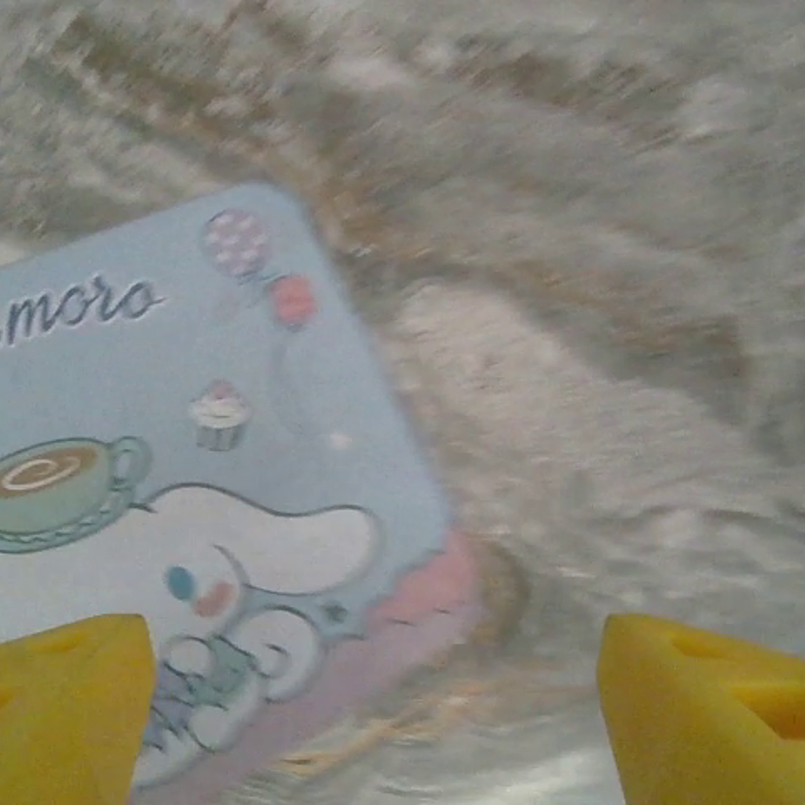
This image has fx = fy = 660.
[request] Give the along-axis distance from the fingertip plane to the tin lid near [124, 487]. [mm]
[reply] 57 millimeters
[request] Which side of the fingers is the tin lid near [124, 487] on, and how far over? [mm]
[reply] Left 57 millimeters
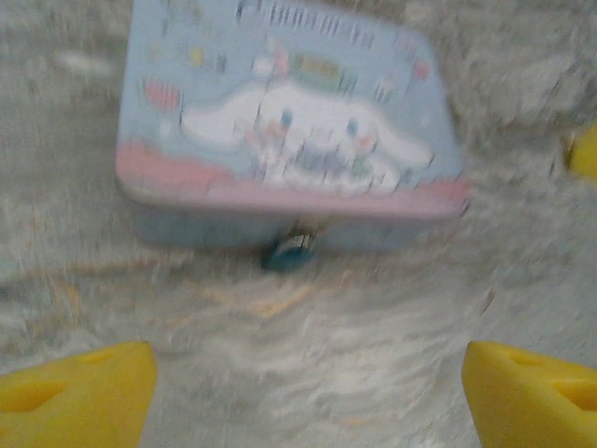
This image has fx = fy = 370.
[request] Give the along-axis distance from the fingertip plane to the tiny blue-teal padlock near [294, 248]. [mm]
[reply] 102 millimeters
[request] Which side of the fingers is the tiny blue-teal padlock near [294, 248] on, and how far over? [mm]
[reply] Left 7 millimeters
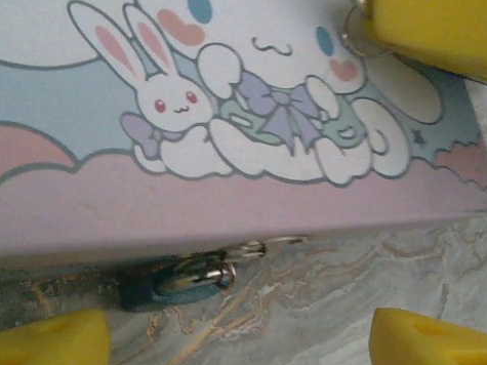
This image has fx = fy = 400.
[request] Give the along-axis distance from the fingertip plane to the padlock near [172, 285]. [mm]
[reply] 11 millimeters
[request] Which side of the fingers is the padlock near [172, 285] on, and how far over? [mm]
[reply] Left 17 millimeters
